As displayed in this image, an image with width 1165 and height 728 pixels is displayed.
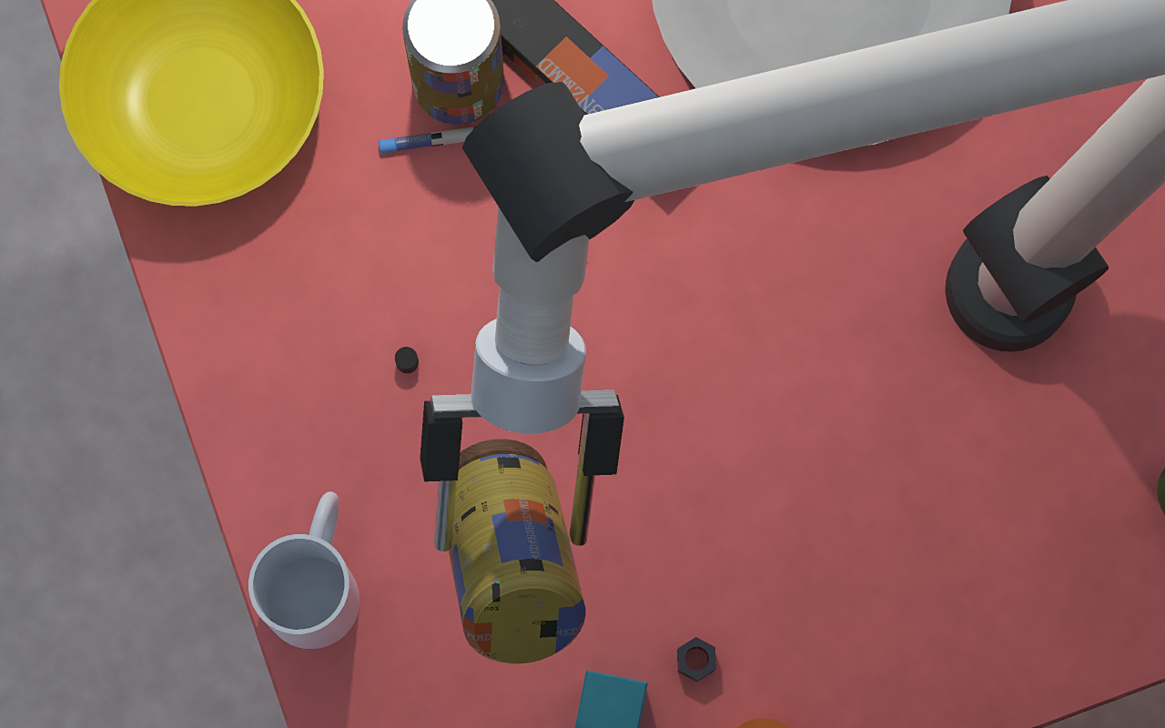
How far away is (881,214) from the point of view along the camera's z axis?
1.85m

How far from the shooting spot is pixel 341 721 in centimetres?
177.6

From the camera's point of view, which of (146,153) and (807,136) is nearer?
(807,136)

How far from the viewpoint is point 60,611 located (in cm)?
268.5

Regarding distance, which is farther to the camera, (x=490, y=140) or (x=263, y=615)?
(x=263, y=615)

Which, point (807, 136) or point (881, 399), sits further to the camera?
point (881, 399)

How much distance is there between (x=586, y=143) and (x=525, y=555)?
27.2 cm

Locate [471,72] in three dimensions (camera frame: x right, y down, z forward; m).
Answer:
(-0.075, -0.197, 1.760)

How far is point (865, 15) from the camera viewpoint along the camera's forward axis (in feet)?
6.18

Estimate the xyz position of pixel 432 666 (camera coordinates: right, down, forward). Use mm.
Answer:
(-103, 207, 1784)

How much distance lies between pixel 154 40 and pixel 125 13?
0.097 feet

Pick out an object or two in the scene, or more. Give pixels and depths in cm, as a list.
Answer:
- bowl (190, 94): 186.8 cm
- cap (406, 359): 181.5 cm

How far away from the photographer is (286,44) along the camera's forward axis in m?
1.86

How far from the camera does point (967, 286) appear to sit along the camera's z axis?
5.933 feet

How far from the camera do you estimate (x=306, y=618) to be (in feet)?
5.86

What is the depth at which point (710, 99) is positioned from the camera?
1401 millimetres

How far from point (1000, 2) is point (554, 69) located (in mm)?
325

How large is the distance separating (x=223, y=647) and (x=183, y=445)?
217mm
